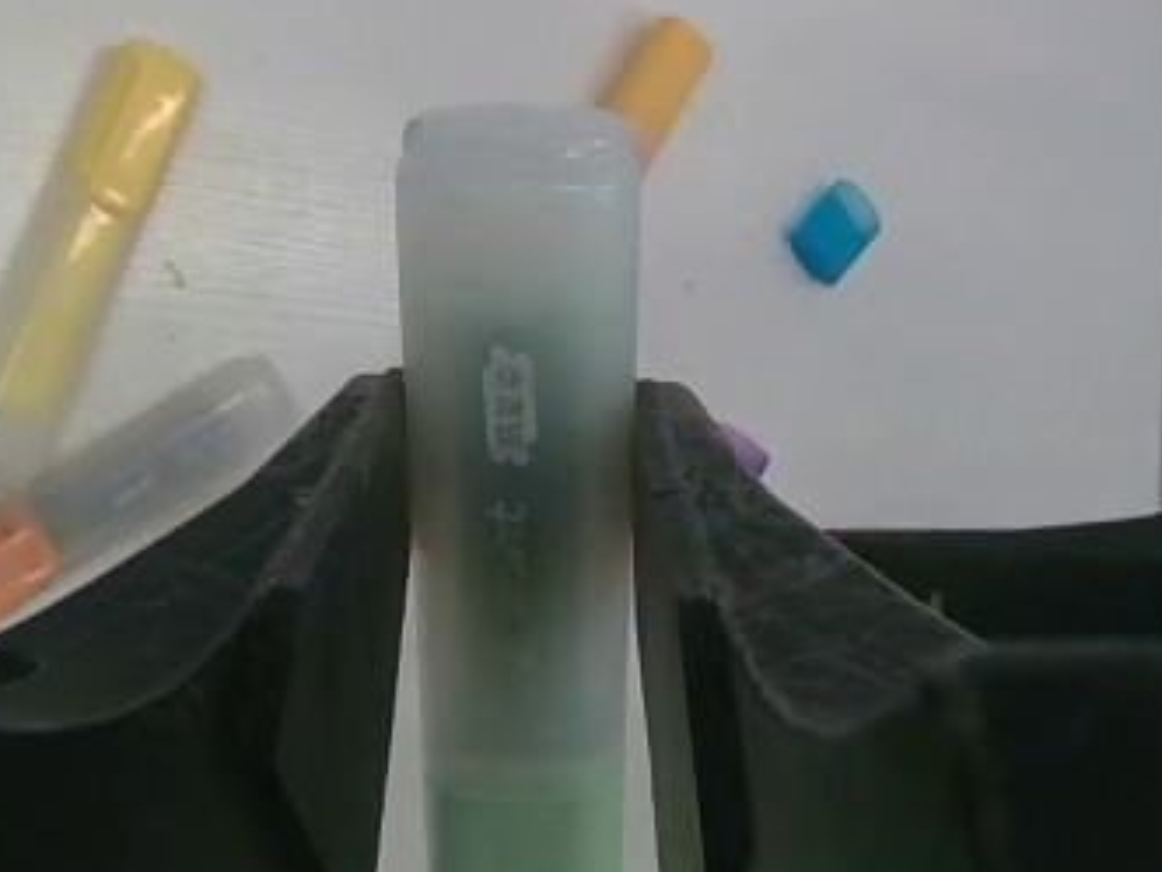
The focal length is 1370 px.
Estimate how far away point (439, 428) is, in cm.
14.2
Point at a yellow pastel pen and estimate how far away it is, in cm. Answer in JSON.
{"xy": [19, 383], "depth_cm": 33.9}
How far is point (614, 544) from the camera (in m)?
0.150
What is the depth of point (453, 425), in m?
0.142
